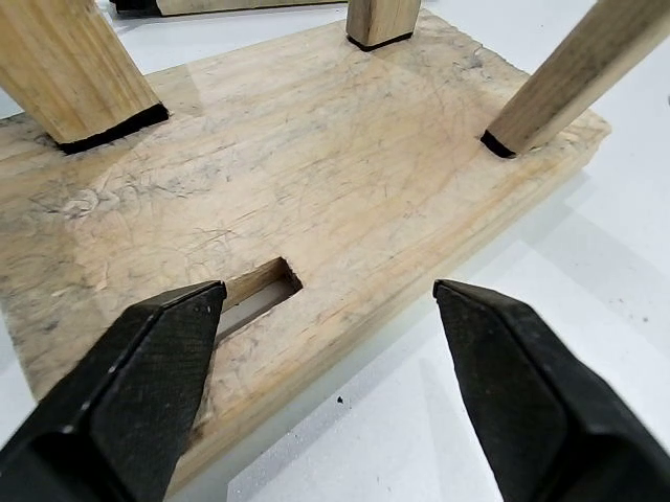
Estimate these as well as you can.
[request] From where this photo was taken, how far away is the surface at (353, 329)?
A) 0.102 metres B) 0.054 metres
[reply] A)
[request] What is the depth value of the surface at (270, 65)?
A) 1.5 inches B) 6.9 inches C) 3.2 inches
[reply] B)
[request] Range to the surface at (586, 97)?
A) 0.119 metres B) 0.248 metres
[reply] A)
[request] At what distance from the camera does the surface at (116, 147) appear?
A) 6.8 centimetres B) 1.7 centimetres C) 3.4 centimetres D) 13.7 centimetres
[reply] D)
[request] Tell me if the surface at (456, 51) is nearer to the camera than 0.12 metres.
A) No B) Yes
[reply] A)
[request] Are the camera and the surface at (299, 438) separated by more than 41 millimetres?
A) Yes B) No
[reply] A)
